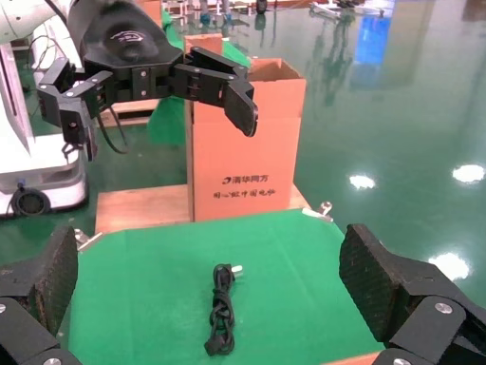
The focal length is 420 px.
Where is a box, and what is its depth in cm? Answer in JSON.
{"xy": [239, 164], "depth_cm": 164.5}
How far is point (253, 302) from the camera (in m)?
0.774
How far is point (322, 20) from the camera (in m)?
5.441
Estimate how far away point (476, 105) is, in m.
3.144
